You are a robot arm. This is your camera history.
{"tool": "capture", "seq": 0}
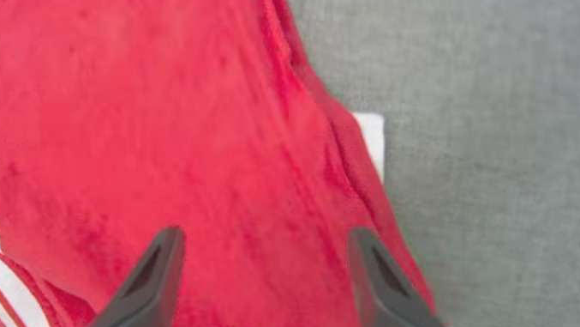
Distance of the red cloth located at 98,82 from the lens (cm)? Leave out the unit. 17.3
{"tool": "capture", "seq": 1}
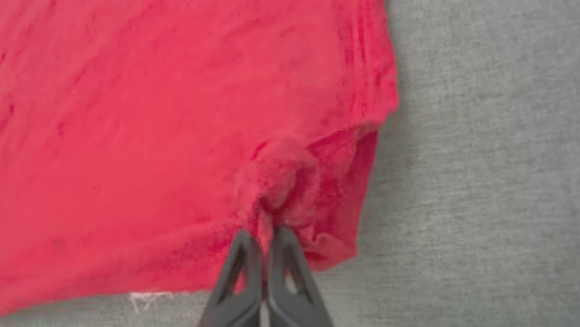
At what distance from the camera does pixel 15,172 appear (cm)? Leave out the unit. 24.2
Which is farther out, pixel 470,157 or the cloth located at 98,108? cloth located at 98,108
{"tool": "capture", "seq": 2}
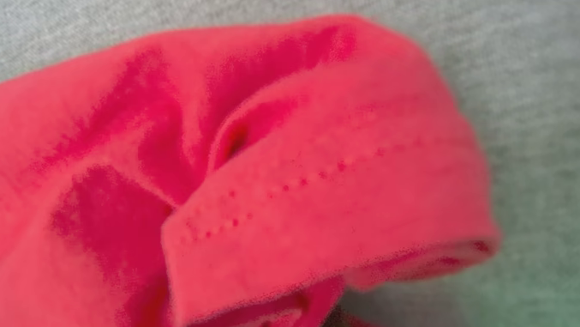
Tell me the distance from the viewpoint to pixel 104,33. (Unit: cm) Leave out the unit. 11.1
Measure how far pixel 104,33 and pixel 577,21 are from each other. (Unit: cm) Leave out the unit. 10.3
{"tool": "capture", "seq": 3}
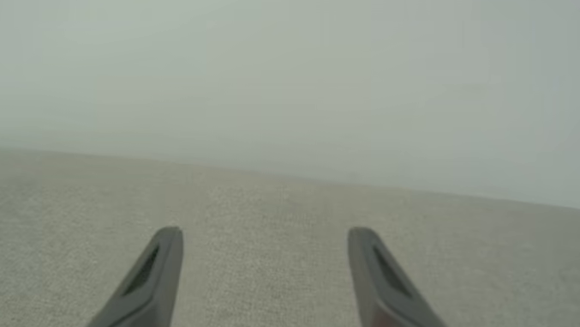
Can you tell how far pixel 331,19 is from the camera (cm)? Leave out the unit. 59.3
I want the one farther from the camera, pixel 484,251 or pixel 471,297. pixel 484,251
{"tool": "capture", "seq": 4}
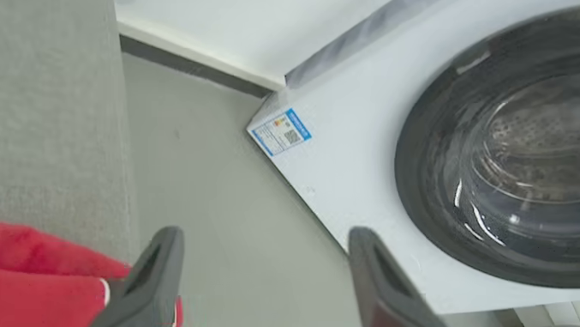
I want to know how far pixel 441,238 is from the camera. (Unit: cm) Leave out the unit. 78.0
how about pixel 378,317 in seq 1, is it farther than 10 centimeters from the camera Yep.
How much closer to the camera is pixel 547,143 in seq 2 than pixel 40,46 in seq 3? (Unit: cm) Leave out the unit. 59.3
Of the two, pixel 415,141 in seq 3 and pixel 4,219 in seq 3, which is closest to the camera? pixel 4,219 in seq 3
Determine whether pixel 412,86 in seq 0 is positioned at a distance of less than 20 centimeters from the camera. Yep.
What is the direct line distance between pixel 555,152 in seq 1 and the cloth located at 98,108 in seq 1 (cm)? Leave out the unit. 21.7
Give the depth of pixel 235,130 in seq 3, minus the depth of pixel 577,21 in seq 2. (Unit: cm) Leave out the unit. 60.7
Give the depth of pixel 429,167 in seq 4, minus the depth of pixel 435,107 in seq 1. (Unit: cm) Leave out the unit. 58.5
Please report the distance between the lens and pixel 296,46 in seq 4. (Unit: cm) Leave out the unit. 85.1
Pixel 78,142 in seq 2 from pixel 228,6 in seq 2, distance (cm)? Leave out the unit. 4.9
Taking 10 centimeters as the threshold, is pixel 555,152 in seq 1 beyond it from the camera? Yep.
